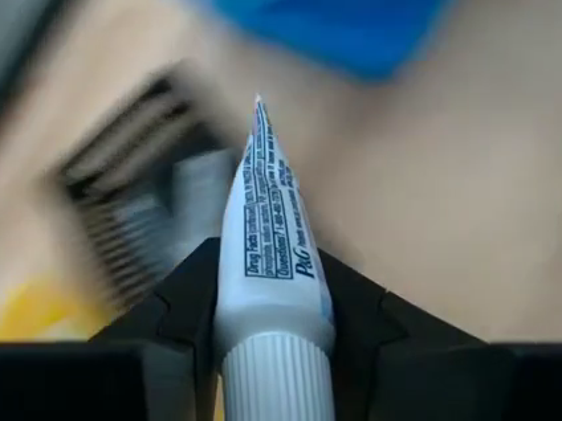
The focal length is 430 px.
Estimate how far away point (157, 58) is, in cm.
31.9
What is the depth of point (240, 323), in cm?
6.9
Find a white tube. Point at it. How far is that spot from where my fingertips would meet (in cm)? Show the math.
Where the fingertips would meet: at (258, 261), depth ≈ 11.0 cm
White tube: at (275, 328), depth ≈ 6.8 cm
Forward = object depth − fingertip depth = 6.8 − 11.0 = -4.2 cm
Right of the fingertips ≈ -0.1 cm
Down from the fingertips ≈ 0.3 cm
Straight-line distance = √(forward² + right² + down²) = √((-4.2)² + (-0.1)² + 0.3²) = 4.2 cm
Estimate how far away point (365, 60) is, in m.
0.21
